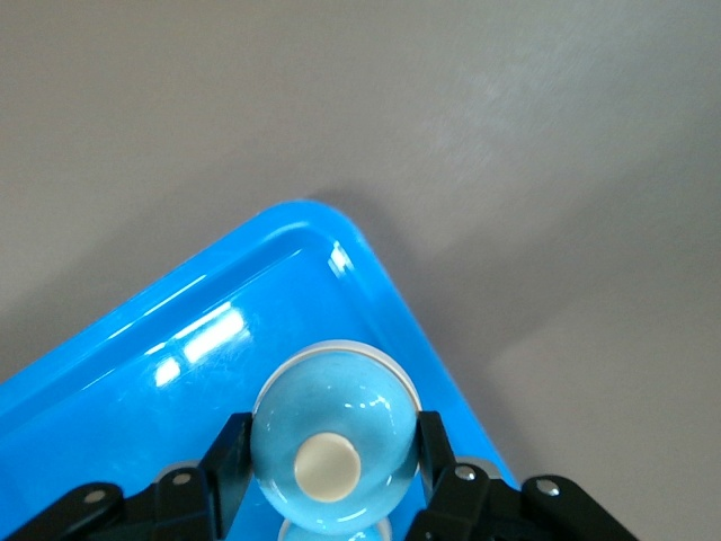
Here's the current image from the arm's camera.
Input: Less than 0.46 m from the camera: is that where point (x=533, y=213) is?
1. No 2. Yes
Output: 2
Input: From point (x=254, y=354), how far is point (x=633, y=44)?
1. 0.152 m 2. 0.264 m
Output: 2
Input: Point (x=254, y=354) is less than 0.4 m from camera, true?
1. Yes 2. No
Output: 1
